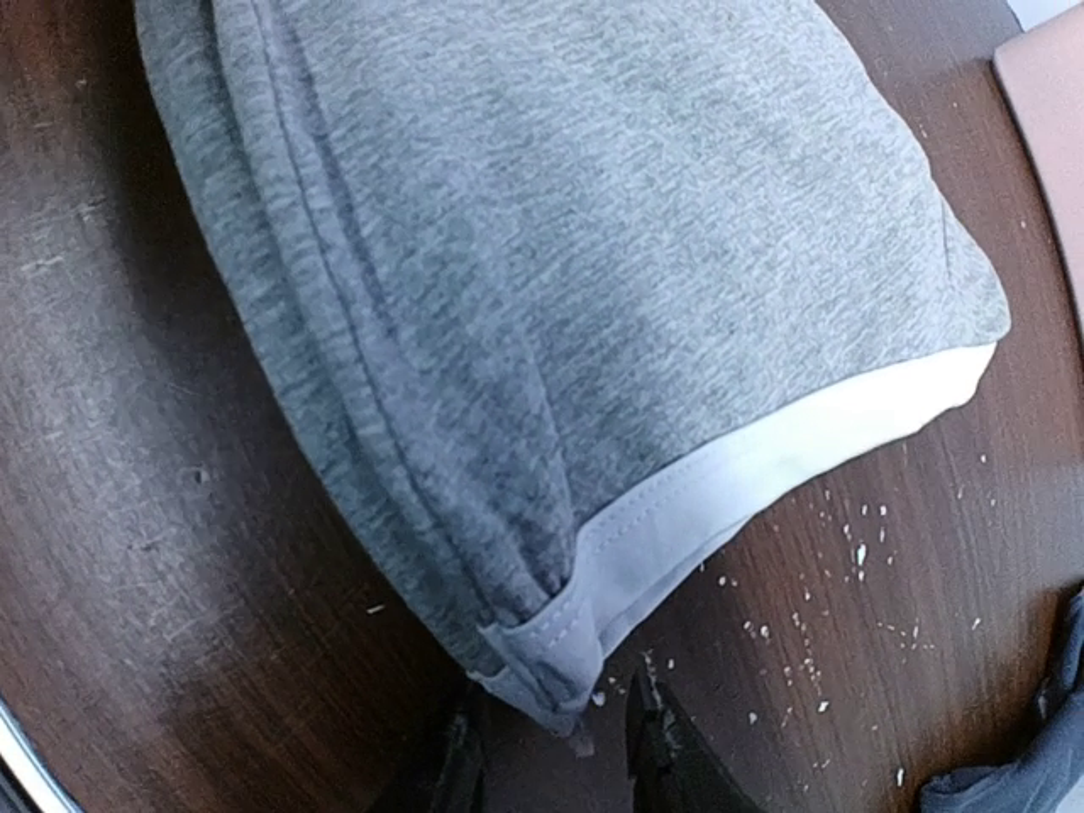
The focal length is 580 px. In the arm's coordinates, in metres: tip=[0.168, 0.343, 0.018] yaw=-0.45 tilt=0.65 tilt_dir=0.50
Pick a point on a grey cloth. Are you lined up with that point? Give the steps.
Grey cloth: pixel (536, 246)
Spot straight below the gripper: (559, 710)
Offset right in the picture ~ -0.005 m
Offset up in the picture ~ 0.081 m
Picture right, in the arm's axes = (cos(yaw), sin(yaw)) = (cos(-0.45), sin(-0.45)) = (0.900, -0.435)
Picture up, in the arm's axes = (-sin(yaw), cos(yaw)) = (0.435, 0.900)
Move = offset right * picture right + offset up * picture up = -0.005 * (0.900, -0.435) + 0.081 * (0.435, 0.900) = (0.031, 0.075) m
Goal = tip + move = (0.168, 0.343) + (0.031, 0.075) = (0.199, 0.418) m
Length of the move = sqrt(0.031**2 + 0.075**2) = 0.081 m
Lined up (within 0.02 m)? 0.081 >= 0.02, so no
